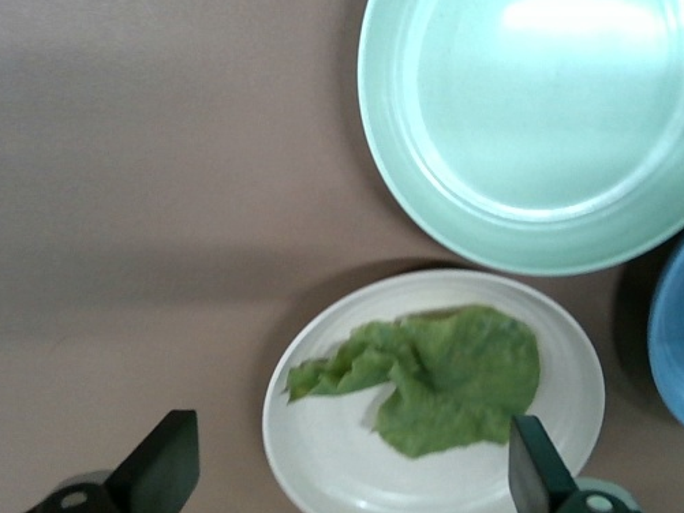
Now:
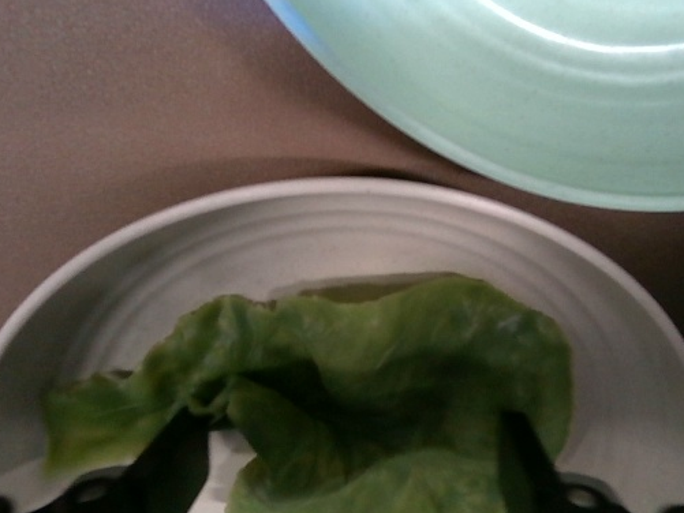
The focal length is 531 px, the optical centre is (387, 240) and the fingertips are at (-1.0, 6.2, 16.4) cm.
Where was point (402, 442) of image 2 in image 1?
[458, 389]
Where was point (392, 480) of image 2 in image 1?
[454, 409]
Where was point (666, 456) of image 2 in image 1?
[585, 389]
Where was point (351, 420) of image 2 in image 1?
[435, 378]
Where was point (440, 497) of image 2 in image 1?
[477, 418]
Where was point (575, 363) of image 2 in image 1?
[538, 344]
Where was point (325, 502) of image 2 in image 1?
[420, 422]
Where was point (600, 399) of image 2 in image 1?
[551, 361]
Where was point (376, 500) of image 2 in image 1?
[446, 420]
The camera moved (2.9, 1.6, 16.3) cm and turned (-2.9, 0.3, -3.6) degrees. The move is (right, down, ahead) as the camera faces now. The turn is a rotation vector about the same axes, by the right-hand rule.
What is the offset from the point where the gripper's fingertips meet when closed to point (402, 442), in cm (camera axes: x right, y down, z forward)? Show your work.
Match in image 1: (458, 389)
Lens distortion: small
Without the rotation = (458, 389) rotated by (2.9, -0.3, 3.6) degrees = (446, 364)
Parallax in y = 364 - 442 = -78 px
Pixels from centre = 364 - 240 = 124 px
Depth = (focal length * move down - pixels from centre * move ahead) / parallax = (531 * 1.6 - 124 * 16.3) / (-78) = (849.6 - 2021.2) / (-78) = -1171.6 / (-78) = 15.0 cm
Right of the camera = (x - centre x) * depth / focal length = (402 - 387) * 15.0 / 531 = 0.4 cm
Down from the camera = (y - centre y) * depth / focal length = (442 - 240) * 15.0 / 531 = 5.7 cm
From the fingertips = (right, down, depth) - fingertips = (0.4, 5.7, 15.0) - (-1.0, 6.2, 16.4) = (1.4, -0.5, -1.4) cm
Between the fingers? yes
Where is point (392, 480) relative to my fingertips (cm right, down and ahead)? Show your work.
Match in image 1: (454, 409)
Lens distortion: small
Without the rotation = (454, 409) rotated by (2.9, -0.3, 3.6) degrees = (440, 383)
Parallax in y = 383 - 480 = -97 px
Pixels from centre = 383 - 240 = 143 px
Depth = (focal length * move down - pixels from centre * move ahead) / parallax = (531 * 1.6 - 143 * 16.3) / (-97) = (849.6 - 2330.9) / (-97) = -1481.3 / (-97) = 15.3 cm
Right of the camera = (x - centre x) * depth / focal length = (392 - 387) * 15.3 / 531 = 0.1 cm
Down from the camera = (y - centre y) * depth / focal length = (480 - 240) * 15.3 / 531 = 6.9 cm
From the fingertips = (right, down, depth) - fingertips = (0.1, 6.9, 15.3) - (-1.0, 6.2, 16.4) = (1.1, 0.7, -1.1) cm
Between the fingers? yes
